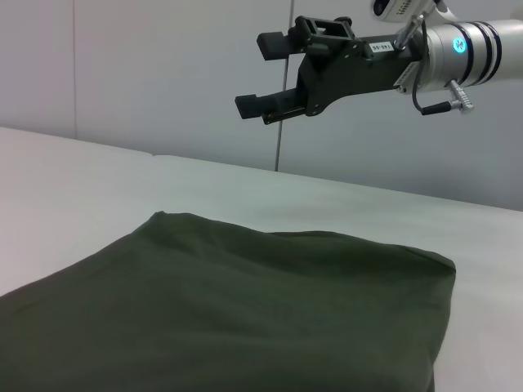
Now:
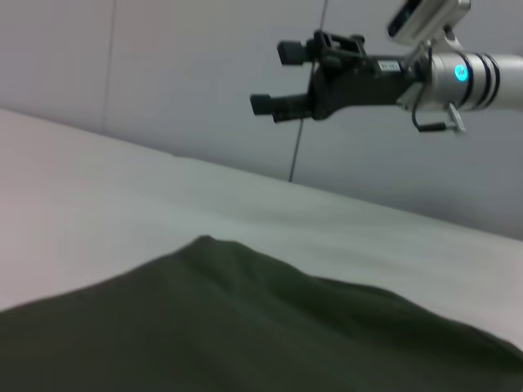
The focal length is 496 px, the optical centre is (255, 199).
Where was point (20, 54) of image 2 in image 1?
out of view
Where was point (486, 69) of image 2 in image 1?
[486, 38]
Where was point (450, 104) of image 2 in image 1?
[452, 81]
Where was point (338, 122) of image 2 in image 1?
[328, 111]
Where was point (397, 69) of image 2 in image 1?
[390, 49]
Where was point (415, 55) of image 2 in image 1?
[408, 32]
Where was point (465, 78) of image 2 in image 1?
[464, 51]
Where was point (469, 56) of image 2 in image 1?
[466, 27]
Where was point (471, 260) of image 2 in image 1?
[483, 245]
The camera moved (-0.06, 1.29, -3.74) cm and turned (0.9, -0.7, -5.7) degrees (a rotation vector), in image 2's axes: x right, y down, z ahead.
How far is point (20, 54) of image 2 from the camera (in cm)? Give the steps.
Same point in image 1: out of view, so can't triangulate
Depth: about 100.4 cm
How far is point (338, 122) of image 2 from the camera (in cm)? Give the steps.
Same point in image 1: (328, 111)
Lens distortion: small
Corrected for the turn = (328, 111) rotated by (-0.9, 0.7, 5.7) degrees = (342, 127)
Parallax in y = 127 - 122 = 5 px, too small to triangulate
Depth: about 83.1 cm
